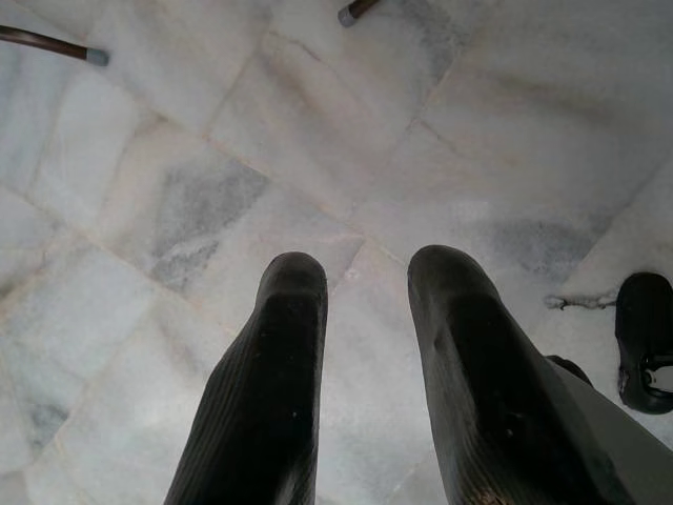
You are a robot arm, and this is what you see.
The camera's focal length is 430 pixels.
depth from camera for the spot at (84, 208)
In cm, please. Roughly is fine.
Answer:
75 cm
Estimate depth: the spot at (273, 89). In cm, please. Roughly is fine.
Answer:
68 cm
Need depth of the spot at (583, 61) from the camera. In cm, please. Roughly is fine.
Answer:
61 cm
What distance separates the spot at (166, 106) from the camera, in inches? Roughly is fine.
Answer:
28 in
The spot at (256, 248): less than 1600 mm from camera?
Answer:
Yes
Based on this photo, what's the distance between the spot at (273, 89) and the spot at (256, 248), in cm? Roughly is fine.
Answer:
25 cm
